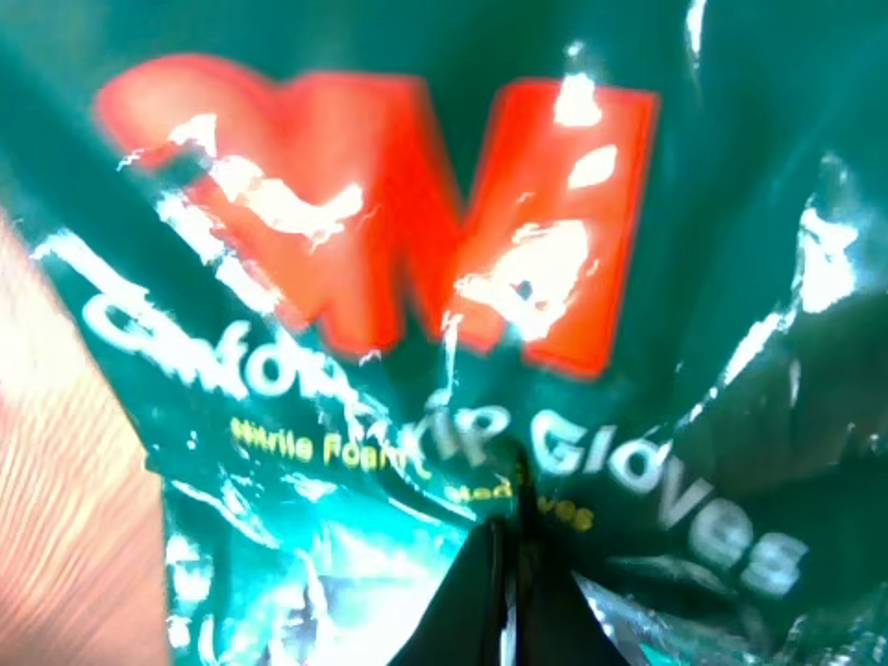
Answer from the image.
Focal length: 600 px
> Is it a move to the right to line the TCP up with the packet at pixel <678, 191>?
yep
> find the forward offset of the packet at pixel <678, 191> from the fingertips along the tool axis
1.1 centimeters
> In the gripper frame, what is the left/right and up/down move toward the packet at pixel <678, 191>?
right 2.3 centimeters and up 5.4 centimeters
